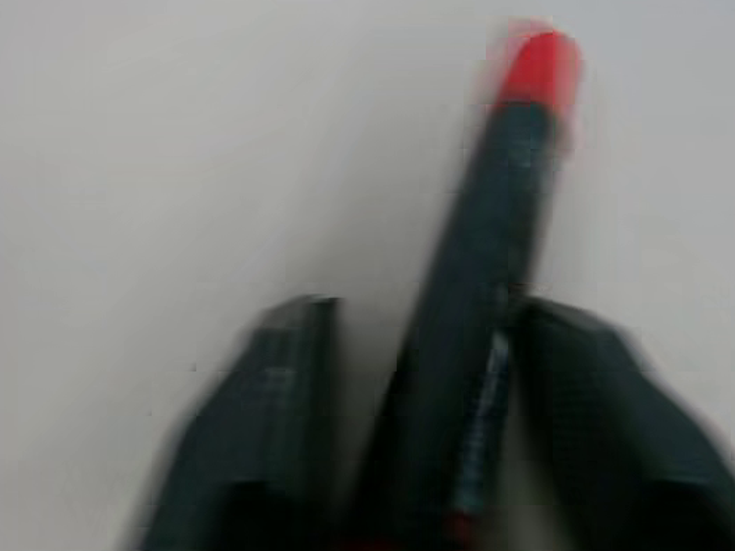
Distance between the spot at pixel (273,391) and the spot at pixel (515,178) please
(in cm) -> about 5.7 cm
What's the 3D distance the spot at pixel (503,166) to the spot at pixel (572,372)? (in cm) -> about 4.1 cm
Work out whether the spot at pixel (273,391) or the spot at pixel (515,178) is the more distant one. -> the spot at pixel (515,178)
